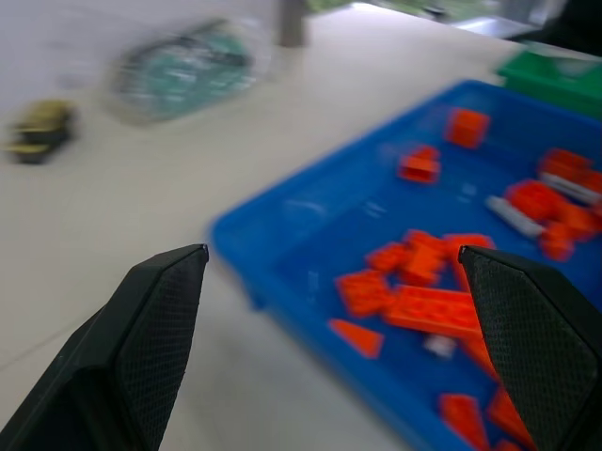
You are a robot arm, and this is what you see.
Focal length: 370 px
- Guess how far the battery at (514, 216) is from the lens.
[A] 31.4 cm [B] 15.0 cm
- A
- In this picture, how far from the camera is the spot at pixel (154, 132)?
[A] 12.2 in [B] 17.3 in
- B
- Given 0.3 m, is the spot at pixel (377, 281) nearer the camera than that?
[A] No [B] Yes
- B
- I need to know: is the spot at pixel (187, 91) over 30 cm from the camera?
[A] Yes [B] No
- A
